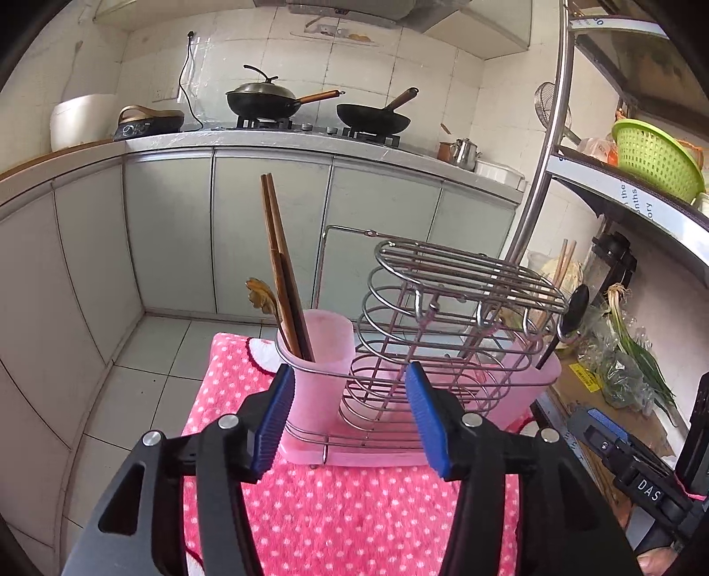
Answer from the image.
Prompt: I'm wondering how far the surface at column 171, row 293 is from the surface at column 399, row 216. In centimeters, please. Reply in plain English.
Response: approx 97.5 centimeters

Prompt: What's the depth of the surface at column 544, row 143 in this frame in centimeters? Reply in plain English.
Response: 40.0 centimeters from the camera.

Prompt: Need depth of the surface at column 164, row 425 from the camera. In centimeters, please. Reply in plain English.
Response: Close to 64.3 centimeters.

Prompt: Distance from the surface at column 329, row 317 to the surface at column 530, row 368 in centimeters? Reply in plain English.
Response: I get 19.3 centimeters.

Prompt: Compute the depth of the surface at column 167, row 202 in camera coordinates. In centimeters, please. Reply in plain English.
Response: The surface at column 167, row 202 sits about 76.2 centimeters away.

